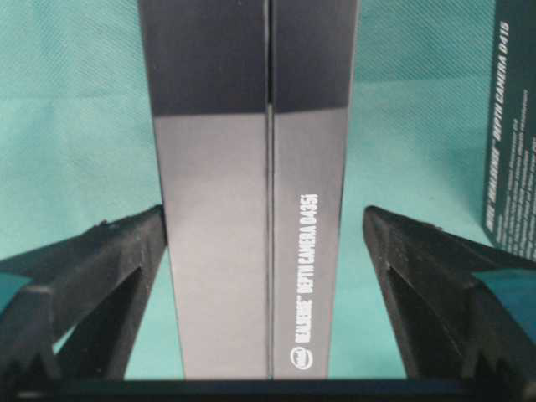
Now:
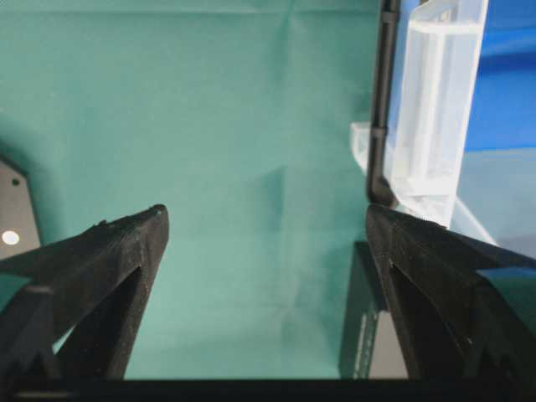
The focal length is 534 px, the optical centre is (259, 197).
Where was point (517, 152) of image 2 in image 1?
out of view
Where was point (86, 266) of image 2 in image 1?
on the gripper
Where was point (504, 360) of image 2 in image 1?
on the gripper
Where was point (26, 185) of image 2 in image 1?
out of view
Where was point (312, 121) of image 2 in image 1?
out of view
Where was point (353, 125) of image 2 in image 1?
out of view
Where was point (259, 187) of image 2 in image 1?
out of view
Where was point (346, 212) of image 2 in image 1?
out of view
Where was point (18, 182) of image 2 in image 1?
out of view
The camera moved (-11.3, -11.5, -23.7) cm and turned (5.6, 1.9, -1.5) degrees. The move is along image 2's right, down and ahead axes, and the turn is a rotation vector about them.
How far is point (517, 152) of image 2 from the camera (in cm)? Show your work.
In image 1: out of view, so can't triangulate
Depth by eye ≈ 41.2 cm
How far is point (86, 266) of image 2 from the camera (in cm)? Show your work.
In image 1: it moves with the camera, so can't triangulate
Depth by eye ≈ 11.3 cm
